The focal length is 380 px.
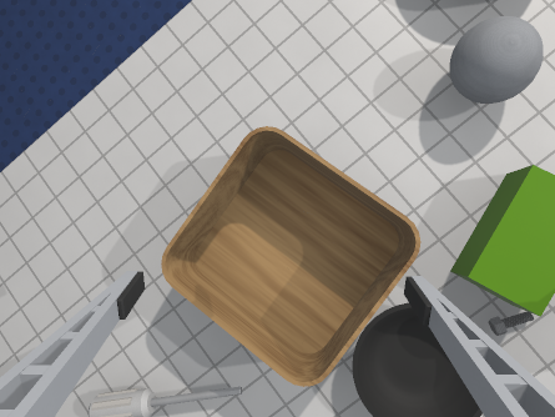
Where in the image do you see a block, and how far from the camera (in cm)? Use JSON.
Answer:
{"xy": [528, 239], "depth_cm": 20.6}

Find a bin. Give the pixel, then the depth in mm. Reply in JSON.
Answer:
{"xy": [289, 255], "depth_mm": 252}

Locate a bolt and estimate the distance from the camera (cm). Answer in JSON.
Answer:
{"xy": [509, 322], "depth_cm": 22.7}

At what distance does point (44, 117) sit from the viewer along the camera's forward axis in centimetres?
131.3

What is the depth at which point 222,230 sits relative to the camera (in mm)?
260

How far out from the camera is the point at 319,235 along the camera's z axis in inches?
9.86

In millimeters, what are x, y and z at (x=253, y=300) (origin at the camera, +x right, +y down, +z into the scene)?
(-16, 62, 254)

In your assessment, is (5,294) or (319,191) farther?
(5,294)

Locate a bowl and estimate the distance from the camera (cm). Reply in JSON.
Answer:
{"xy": [410, 378], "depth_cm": 23.6}

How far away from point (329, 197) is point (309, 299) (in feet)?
0.222

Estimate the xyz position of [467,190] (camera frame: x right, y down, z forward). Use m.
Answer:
(0.120, -0.012, 0.242)

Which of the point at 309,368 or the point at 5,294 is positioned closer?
the point at 309,368

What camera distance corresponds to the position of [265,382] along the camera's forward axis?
0.252 meters

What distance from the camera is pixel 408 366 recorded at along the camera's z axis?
0.236m

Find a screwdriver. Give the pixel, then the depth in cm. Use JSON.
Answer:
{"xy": [141, 403], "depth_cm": 24.4}

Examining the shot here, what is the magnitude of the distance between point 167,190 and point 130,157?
3.8cm

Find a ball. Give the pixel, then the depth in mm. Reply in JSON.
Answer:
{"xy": [497, 59], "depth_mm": 202}

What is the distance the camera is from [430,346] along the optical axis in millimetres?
235

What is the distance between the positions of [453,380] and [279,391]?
0.356ft

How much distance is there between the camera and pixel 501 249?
20.7 cm

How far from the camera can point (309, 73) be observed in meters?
0.262

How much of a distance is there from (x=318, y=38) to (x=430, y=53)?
75mm

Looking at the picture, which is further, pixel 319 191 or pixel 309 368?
pixel 319 191
